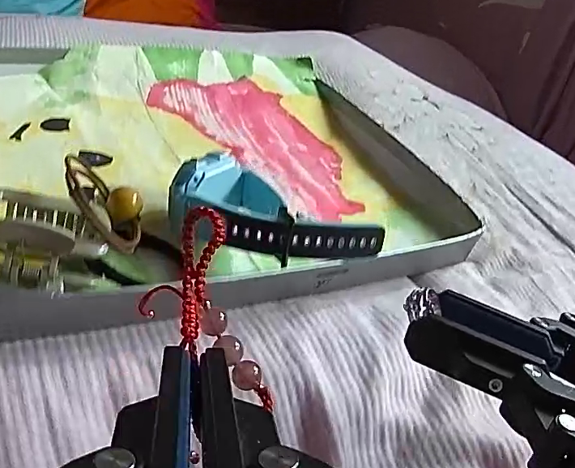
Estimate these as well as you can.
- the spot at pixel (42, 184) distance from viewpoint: 10.2in
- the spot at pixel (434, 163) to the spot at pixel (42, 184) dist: 13.6in
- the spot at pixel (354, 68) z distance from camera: 21.7in
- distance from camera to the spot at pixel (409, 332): 6.9in
